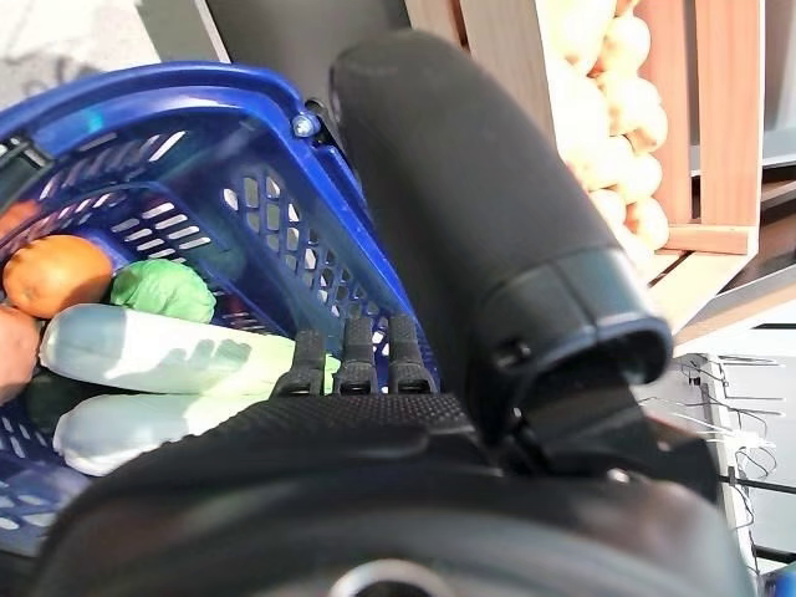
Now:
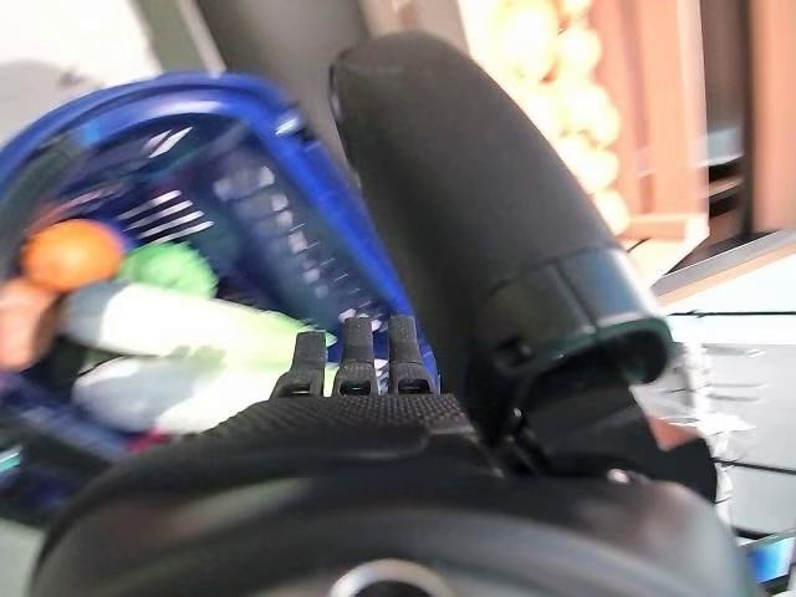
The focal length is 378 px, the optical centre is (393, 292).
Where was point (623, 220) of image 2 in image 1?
[665, 231]
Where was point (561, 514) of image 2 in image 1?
on the gripper
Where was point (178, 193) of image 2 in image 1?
[178, 203]
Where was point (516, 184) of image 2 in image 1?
on the gripper
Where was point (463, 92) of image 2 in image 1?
on the gripper
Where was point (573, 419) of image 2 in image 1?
on the gripper
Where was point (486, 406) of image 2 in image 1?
on the gripper
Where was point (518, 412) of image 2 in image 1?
on the gripper
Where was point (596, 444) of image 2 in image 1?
on the gripper
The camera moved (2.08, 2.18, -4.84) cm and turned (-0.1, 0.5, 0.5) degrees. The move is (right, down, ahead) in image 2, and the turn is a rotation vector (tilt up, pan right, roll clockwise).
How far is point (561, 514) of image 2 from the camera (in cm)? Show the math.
Match in image 1: it moves with the camera, so can't triangulate
Estimated depth: about 4.7 cm
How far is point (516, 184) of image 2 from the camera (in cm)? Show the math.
Match in image 1: it moves with the camera, so can't triangulate
Estimated depth: about 6.1 cm
